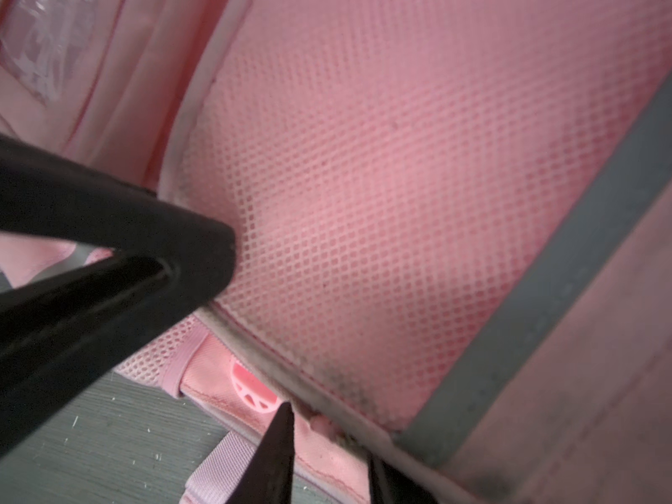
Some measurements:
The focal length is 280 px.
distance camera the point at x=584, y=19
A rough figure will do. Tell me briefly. Roughly 55 millimeters from the viewpoint.
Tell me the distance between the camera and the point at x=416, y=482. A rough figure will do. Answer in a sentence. The depth is 62 millimeters.
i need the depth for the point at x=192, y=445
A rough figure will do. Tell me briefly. Roughly 184 millimeters.
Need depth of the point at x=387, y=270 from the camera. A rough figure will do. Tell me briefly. Maybe 65 millimeters.
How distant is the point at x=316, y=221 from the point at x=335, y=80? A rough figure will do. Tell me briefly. Looks like 31 millimeters.
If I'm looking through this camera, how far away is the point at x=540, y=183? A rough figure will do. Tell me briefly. Around 56 millimeters.
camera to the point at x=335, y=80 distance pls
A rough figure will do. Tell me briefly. Approximately 66 millimeters.
